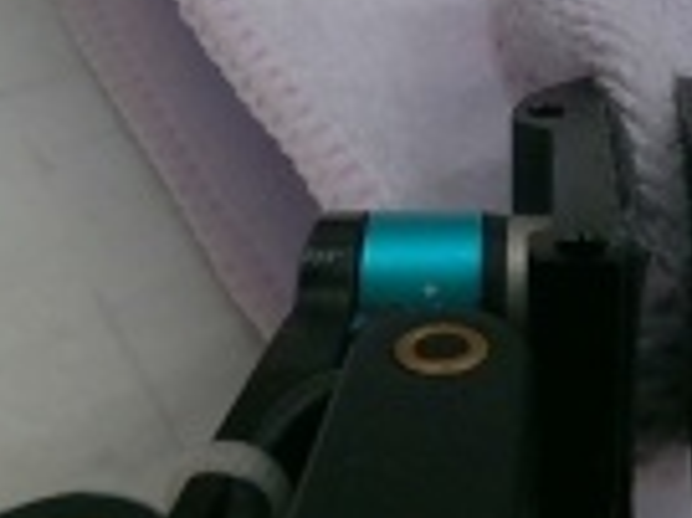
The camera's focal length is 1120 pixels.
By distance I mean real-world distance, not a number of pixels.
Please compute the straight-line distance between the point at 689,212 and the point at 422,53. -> Around 4.2 cm, point to point.
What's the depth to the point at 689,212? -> 9.2 cm from the camera.
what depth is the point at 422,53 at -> Roughly 12.3 cm from the viewpoint.
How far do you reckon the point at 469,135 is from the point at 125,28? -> Approximately 4.3 cm.
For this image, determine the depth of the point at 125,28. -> 13.1 cm.
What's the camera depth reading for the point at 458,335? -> 7.3 cm or so.
